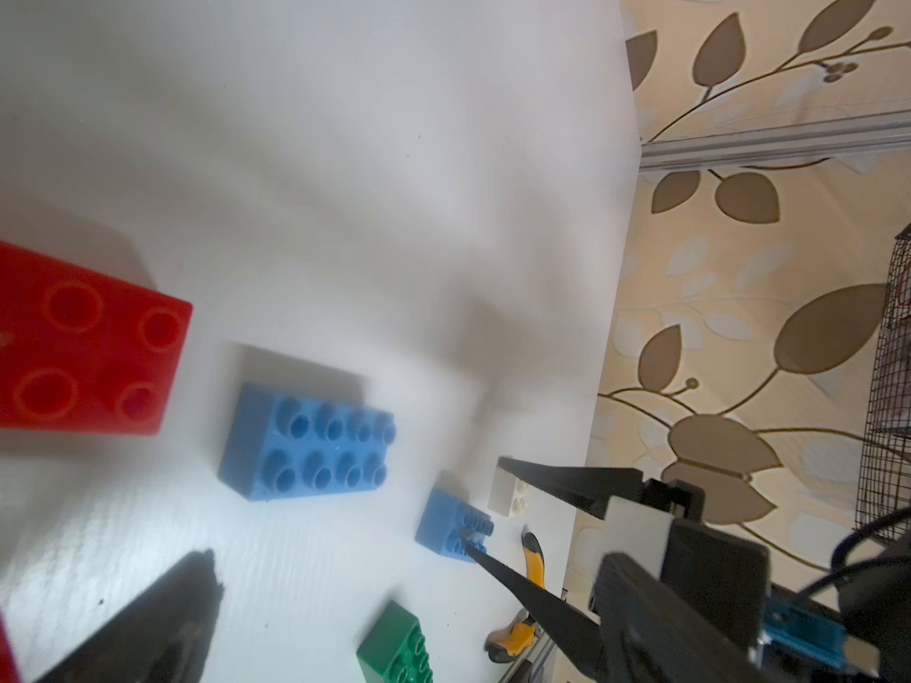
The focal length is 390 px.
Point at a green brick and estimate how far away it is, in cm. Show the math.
Pixel: (392, 655)
Edges: (361, 664), (424, 648)
Apparent size = sqrt((424 - 361)**2 + (664 - 648)**2) = 65 px
Actual size ~ 3.5 cm
Distance from the camera = focal length * actual size / apparent size = 390 * 3.5 / 65 = 21.0 cm
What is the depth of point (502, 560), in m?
0.370
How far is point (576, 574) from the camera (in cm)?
66.8
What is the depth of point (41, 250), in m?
0.088
